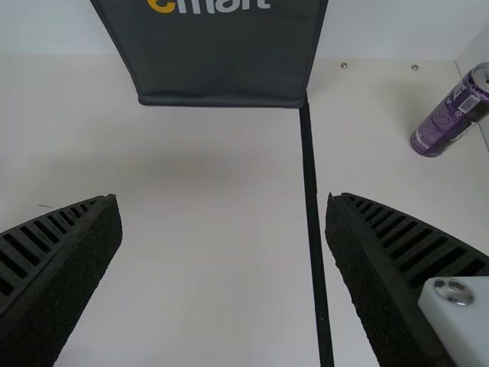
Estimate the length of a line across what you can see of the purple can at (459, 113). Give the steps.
True size ≈ 5.1 cm
Endpoints: (443, 99), (472, 125)
Size in pixels = √((472 − 443)² + (125 − 99)²) = 39 px
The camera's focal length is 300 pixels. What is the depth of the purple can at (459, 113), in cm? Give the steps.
Depth = focal length × true size / size in pixels = 300 × 5.1 / 39 = 39.2 cm
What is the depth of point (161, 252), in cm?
43.1
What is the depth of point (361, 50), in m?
0.586
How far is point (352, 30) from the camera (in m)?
0.546
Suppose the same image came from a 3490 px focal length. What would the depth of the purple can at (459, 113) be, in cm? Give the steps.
Depth = focal length × true size / size in pixels = 3490 × 5.1 / 39 = 456.4 cm
